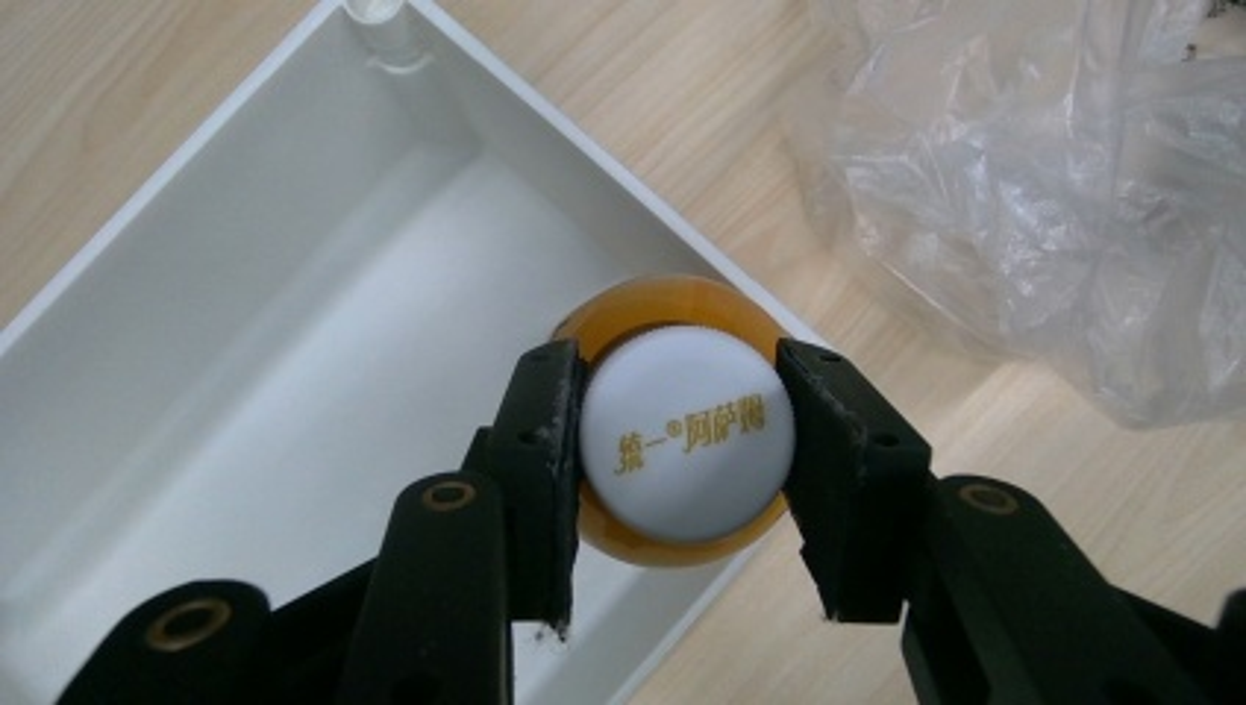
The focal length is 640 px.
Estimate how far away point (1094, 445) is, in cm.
25.0
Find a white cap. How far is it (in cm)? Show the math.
Position in the image: (686, 415)
Edges: (687, 327), (687, 541)
Span in the image = 541 - 327 = 214 px
Actual span ~ 3.0 cm
Distance from the camera = focal length * actual span / span in the image = 640 * 3.0 / 214 = 9.0 cm
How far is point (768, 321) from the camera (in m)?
0.115
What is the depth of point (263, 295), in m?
0.249
